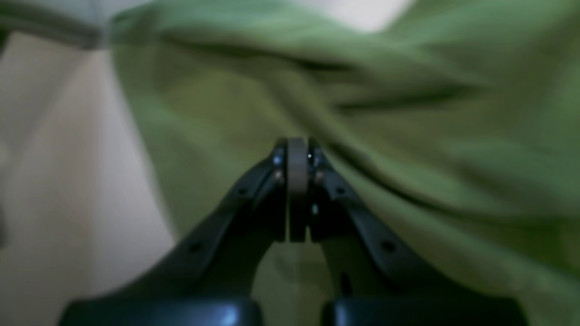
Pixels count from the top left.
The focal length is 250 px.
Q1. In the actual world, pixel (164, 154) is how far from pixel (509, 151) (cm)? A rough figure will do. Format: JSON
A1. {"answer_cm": 20}

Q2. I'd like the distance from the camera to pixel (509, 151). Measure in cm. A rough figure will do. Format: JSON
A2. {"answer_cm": 11}

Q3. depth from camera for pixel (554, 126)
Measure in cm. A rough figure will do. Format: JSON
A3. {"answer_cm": 11}

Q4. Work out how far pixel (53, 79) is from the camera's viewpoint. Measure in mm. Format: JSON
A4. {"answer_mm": 214}

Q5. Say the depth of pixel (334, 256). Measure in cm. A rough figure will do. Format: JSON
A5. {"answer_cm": 9}

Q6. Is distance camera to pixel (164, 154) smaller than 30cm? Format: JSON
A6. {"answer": true}

